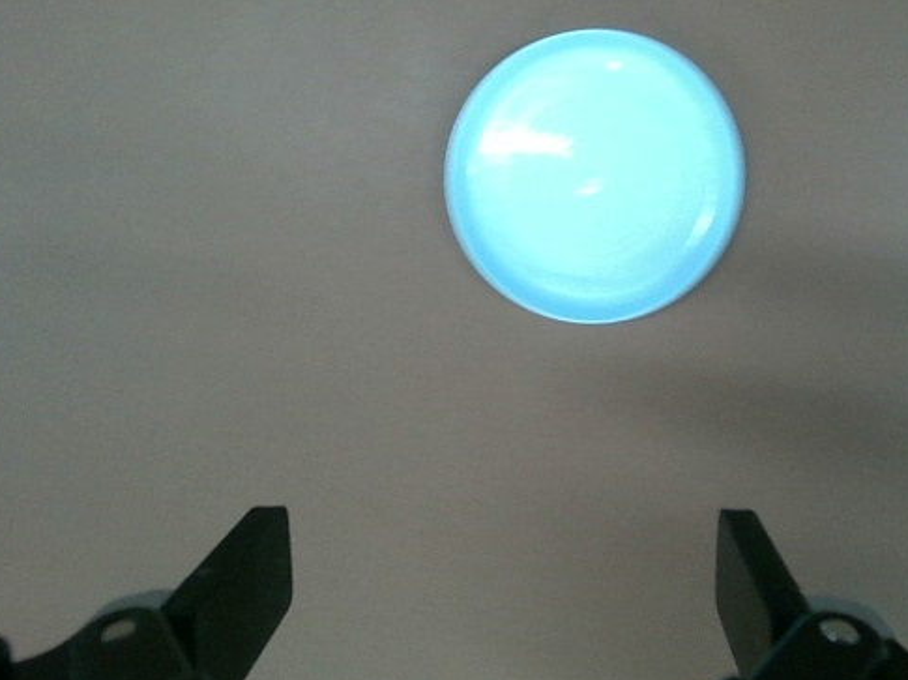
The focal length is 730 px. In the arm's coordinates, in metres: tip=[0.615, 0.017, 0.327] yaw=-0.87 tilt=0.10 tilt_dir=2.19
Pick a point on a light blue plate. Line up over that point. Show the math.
Light blue plate: pixel (594, 173)
Spot straight below the gripper: (582, 328)
Offset right in the picture ≈ 0.010 m
Offset up in the picture ≈ 0.103 m
Picture right, in the arm's axes = (cos(yaw), sin(yaw)) = (cos(-0.87), sin(-0.87)) = (0.645, -0.764)
Picture up, in the arm's axes = (-sin(yaw), cos(yaw)) = (0.764, 0.645)
Move = offset right × picture right + offset up × picture up = 0.010 × (0.645, -0.764) + 0.103 × (0.764, 0.645) = (0.085, 0.059) m
New position = tip + move = (0.615, 0.017) + (0.085, 0.059) = (0.700, 0.076) m
Distance to move = √(0.085² + 0.059²) = 0.103 m
Lined up before the move (within 0.02 m)? 0.103 ≥ 0.02, so no
